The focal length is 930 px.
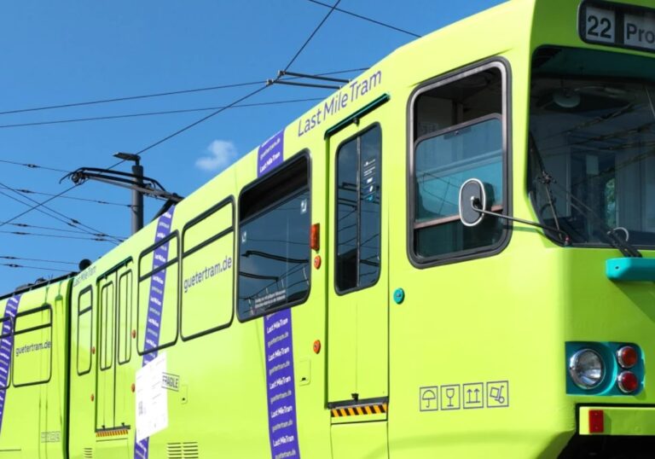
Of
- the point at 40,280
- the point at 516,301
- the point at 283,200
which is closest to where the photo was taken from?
the point at 516,301

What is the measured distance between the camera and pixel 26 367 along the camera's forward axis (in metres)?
14.5

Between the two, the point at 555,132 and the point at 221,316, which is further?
the point at 221,316

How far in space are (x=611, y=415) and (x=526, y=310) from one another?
62 centimetres

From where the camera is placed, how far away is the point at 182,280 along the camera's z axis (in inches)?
348

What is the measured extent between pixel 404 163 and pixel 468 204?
67cm

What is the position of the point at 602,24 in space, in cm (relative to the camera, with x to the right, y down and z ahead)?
(147, -110, 500)

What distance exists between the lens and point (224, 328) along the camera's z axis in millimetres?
7699

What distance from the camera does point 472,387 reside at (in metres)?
4.77

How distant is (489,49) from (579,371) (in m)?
1.77

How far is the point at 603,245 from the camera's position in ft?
15.1

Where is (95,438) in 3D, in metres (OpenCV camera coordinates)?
(-2.82, 2.54, 11.37)

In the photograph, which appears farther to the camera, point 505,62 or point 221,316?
point 221,316

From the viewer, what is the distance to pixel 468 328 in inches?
191

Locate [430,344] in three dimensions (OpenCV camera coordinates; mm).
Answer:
(557, 622, 5062)

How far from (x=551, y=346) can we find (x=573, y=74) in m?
1.52

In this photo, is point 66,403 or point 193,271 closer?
point 193,271

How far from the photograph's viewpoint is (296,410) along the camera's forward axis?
20.8 feet

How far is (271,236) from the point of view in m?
7.05

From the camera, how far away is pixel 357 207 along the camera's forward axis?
19.4ft

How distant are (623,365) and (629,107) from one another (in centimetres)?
145

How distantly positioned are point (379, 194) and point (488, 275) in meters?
1.09

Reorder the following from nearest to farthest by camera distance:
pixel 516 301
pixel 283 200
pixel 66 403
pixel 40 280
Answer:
pixel 516 301 → pixel 283 200 → pixel 66 403 → pixel 40 280
